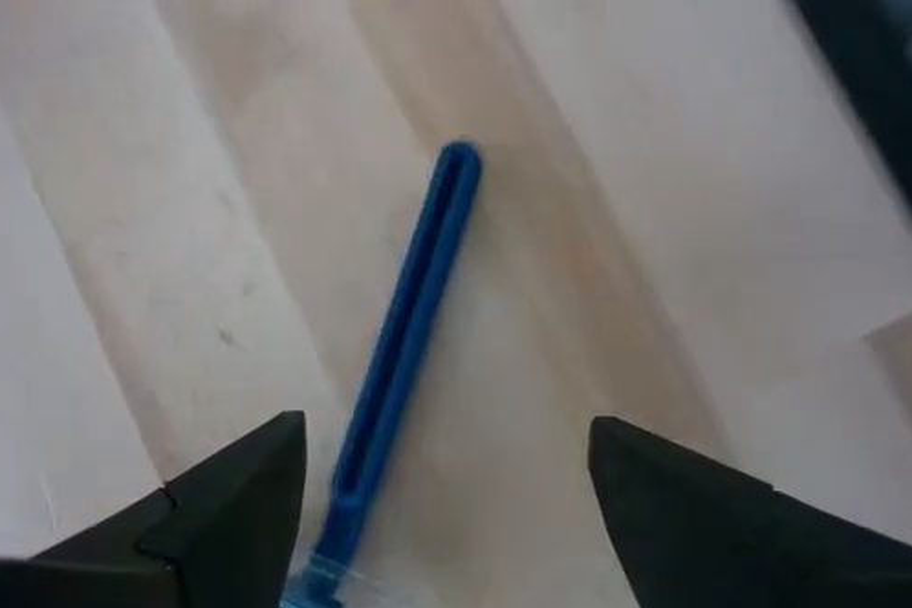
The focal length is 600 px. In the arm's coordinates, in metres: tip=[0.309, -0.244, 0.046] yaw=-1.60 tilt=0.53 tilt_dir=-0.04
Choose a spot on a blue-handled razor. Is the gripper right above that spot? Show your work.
Blue-handled razor: at (400, 394)
Going straight down, the gripper lands at: (442, 439)
Error right in the picture ≈ -0.008 m
Error up in the picture ≈ 0.010 m
Picture right, in the arm's axes = (cos(yaw), sin(yaw)) = (cos(-1.60), sin(-1.60)) = (-0.029, -1.000)
Picture up, in the arm's axes = (-sin(yaw), cos(yaw)) = (1.000, -0.029)
Move = error right × picture right + error up × picture up = -0.008 × (-0.029, -1.000) + 0.010 × (1.000, -0.029) = (0.010, 0.008) m
Goal = tip + move = (0.309, -0.244) + (0.010, 0.008) = (0.319, -0.236) m
Distance to move = √(0.010² + 0.008²) = 0.013 m
Lined up (within 0.02 m)? 0.013 < 0.02, so yes
